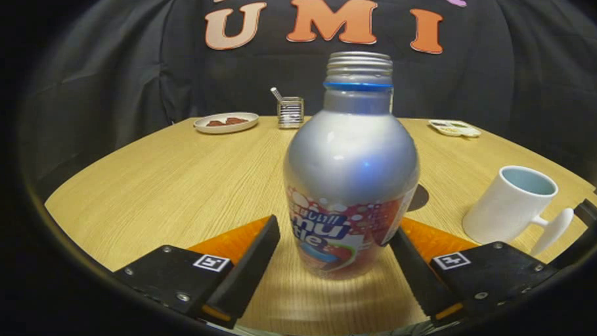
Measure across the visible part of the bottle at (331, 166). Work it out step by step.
Physical size ≈ 6.3 cm
Endpoints: (284, 171), (418, 158)
Size in pixels = √((418 - 284)² + (171 - 158)²) = 135 px
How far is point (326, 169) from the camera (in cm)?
8.6
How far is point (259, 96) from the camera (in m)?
0.760
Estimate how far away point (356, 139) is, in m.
0.088
